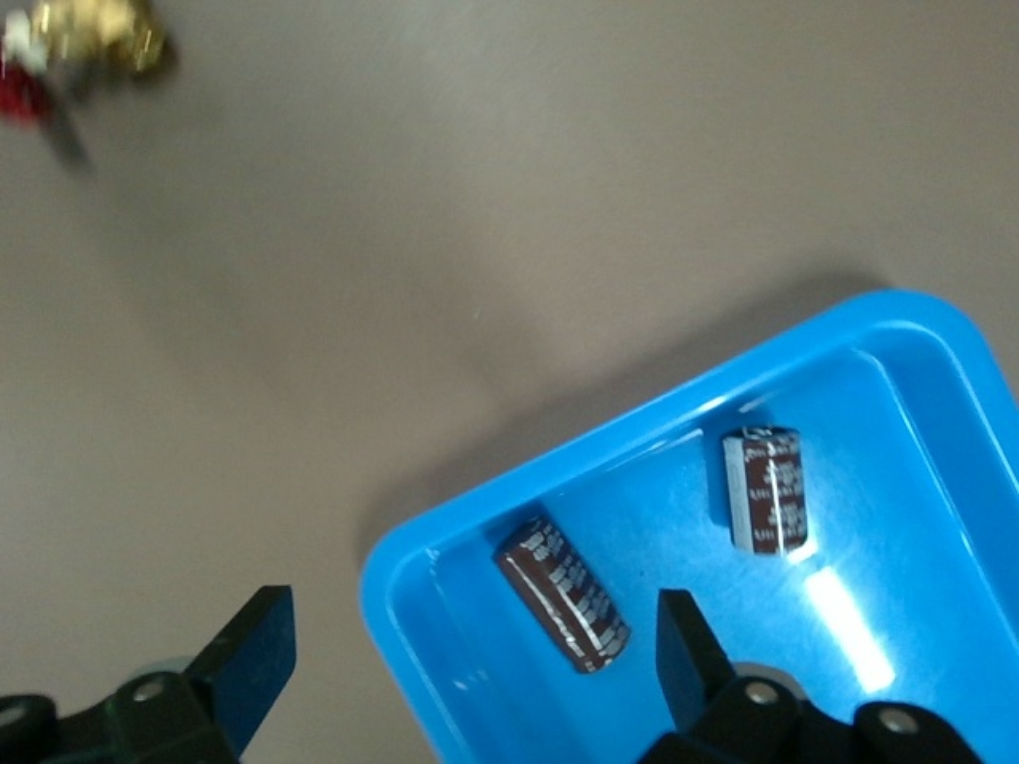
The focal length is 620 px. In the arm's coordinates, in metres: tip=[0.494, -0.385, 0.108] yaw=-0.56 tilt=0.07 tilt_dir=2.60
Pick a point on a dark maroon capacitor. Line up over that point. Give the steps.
Dark maroon capacitor: at (543, 565)
Where the gripper would land: (506, 518)
Error right in the image ≈ 0.015 m
Error up in the image ≈ -0.014 m
Image right, in the arm's axes = (cos(yaw), sin(yaw)) = (cos(-0.56), sin(-0.56)) = (0.847, -0.531)
Image up, in the arm's axes = (-sin(yaw), cos(yaw)) = (0.531, 0.847)
Move = error right × image right + error up × image up = 0.015 × (0.847, -0.531) + (-0.014) × (0.531, 0.847) = (0.005, -0.020) m
New position = tip + move = (0.494, -0.385) + (0.005, -0.020) = (0.499, -0.405) m
Length of the move = √(0.005² + (-0.020)²) = 0.021 m
Lined up before moving (within 0.02 m)? 0.021 ≥ 0.02, so no
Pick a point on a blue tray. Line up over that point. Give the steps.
Blue tray: at (897, 608)
Where the gripper would land: (506, 518)
Error right in the image ≈ 0.166 m
Error up in the image ≈ -0.044 m
Image right, in the arm's axes = (cos(yaw), sin(yaw)) = (cos(-0.56), sin(-0.56)) = (0.847, -0.531)
Image up, in the arm's axes = (-sin(yaw), cos(yaw)) = (0.531, 0.847)
Move = error right × image right + error up × image up = 0.166 × (0.847, -0.531) + (-0.044) × (0.531, 0.847) = (0.117, -0.125) m
New position = tip + move = (0.494, -0.385) + (0.117, -0.125) = (0.611, -0.510) m
Length of the move = √(0.117² + (-0.125)²) = 0.171 m
Lined up before moving (within 0.02 m)? 0.171 ≥ 0.02, so no
